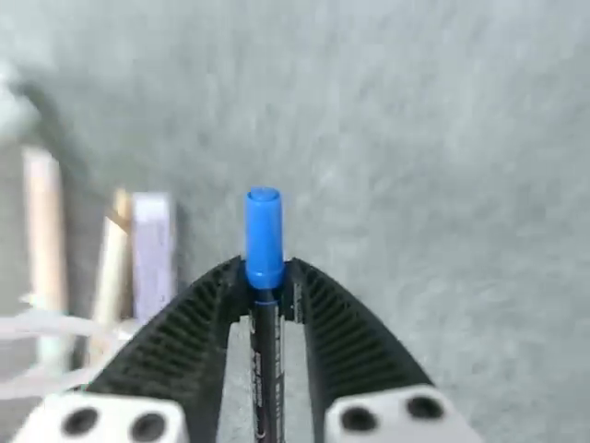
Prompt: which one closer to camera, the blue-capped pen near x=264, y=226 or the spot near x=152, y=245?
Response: blue-capped pen

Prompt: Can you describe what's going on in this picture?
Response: Two black, ridged gripper fingers on white mounts are closed around an upright item above a mottled grey surface. Off to the left, out of focus, are several slim tan and pale purple objects, with some whitish strips near them.

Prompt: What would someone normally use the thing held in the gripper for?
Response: Writing or drawing

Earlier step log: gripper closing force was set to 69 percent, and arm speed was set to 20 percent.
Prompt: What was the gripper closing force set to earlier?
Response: The gripper closing force was set to 69 percent.

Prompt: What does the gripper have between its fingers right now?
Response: A dark pen with a blue end

